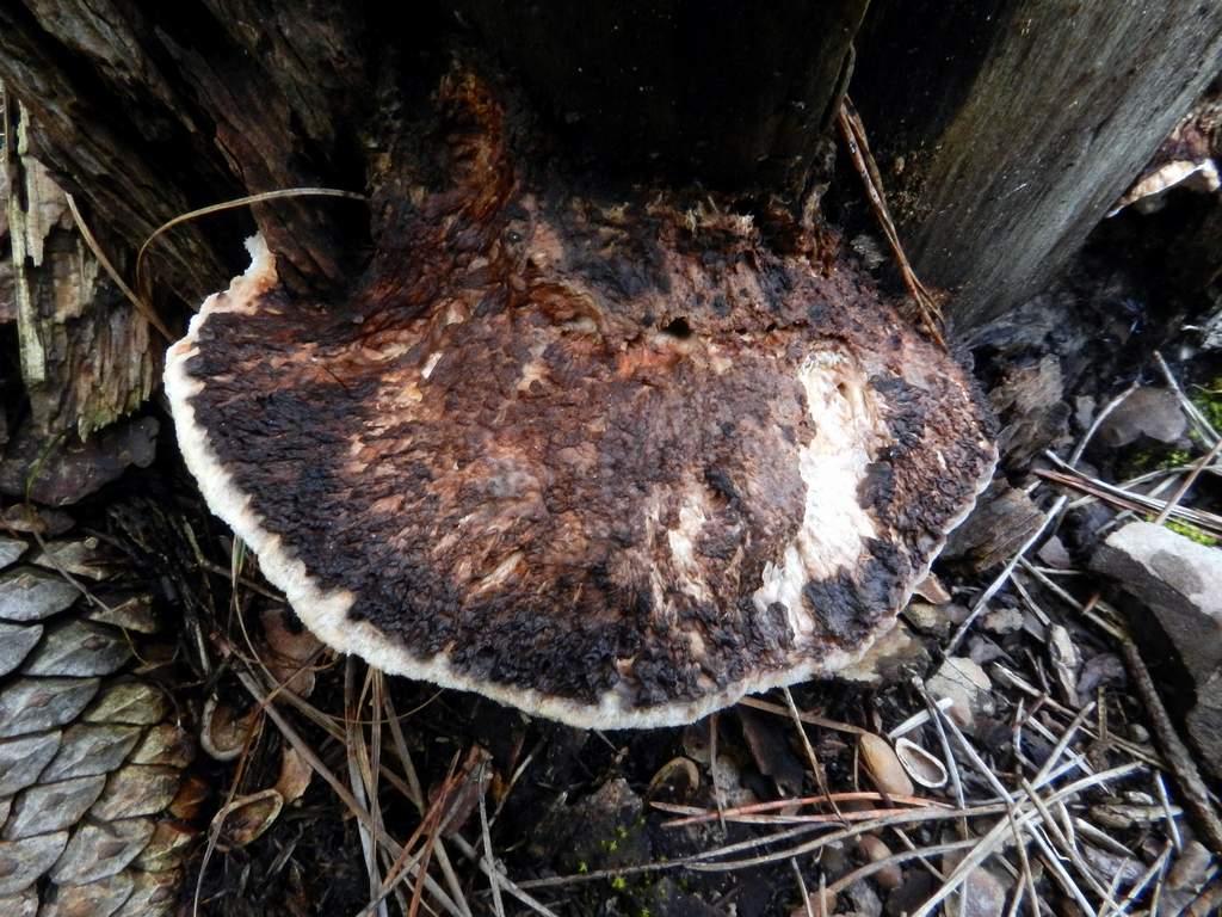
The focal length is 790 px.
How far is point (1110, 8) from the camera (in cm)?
17.0
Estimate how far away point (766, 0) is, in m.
0.137
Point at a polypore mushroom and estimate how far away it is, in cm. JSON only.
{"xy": [581, 441], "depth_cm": 16.8}
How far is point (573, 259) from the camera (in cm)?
17.4
